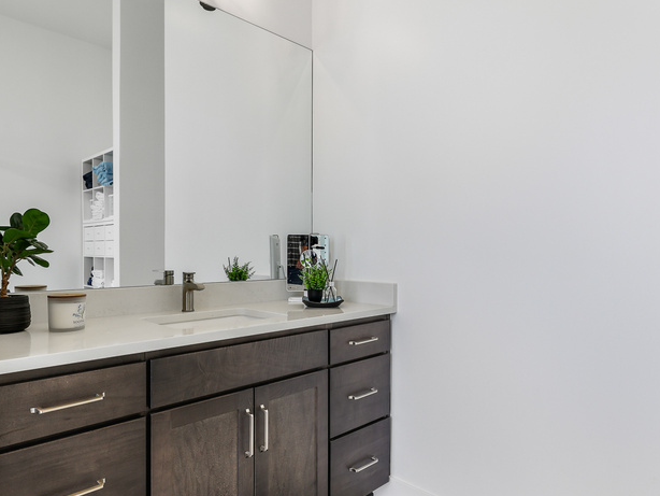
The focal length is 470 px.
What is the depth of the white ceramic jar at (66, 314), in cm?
145.9
